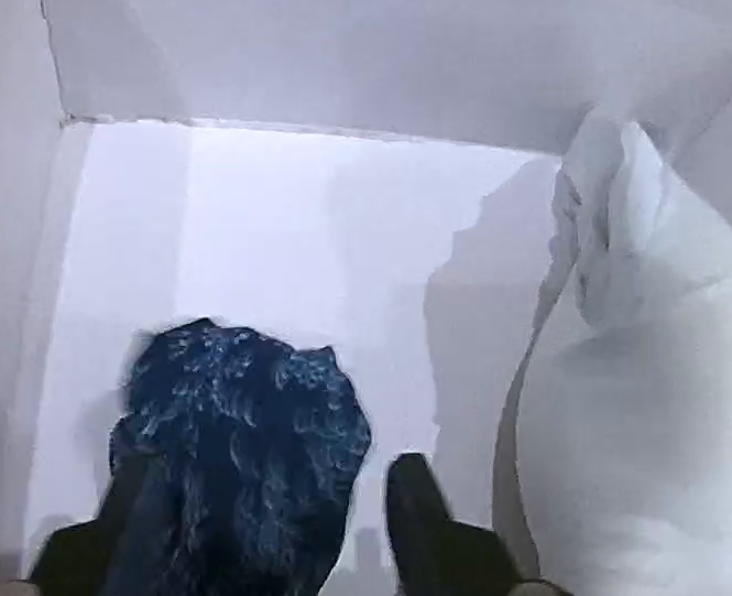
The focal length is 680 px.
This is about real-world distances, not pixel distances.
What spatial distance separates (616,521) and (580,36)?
17.4 centimetres

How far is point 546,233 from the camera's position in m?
0.269

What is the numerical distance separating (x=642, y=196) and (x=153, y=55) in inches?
6.76

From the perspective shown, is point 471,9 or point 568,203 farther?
point 568,203

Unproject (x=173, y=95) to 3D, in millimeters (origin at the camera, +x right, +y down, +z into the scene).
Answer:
(-72, -78, 243)

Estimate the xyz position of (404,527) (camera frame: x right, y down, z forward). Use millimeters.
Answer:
(7, 37, 106)

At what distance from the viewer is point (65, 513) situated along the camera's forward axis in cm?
18.5

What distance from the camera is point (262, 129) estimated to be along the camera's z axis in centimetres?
26.2

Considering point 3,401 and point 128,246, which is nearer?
point 3,401

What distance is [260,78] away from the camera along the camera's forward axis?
0.795 ft

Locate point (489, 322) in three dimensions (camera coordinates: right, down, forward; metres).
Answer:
(0.045, 0.009, 0.245)

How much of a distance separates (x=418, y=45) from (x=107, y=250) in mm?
135

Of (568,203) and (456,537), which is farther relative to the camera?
(568,203)

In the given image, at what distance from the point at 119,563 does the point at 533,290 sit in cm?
20.0

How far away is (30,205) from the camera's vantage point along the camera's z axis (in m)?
0.207

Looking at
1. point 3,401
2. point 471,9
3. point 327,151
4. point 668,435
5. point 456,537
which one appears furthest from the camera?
point 327,151

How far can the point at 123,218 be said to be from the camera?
9.20 inches

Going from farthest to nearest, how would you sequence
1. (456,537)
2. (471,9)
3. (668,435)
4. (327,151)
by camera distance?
(327,151) → (471,9) → (668,435) → (456,537)

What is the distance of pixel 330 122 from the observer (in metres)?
0.265

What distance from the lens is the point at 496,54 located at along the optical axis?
0.241m

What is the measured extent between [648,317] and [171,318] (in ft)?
0.492

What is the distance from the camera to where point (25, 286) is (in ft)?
0.668

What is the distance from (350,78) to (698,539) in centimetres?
19.4
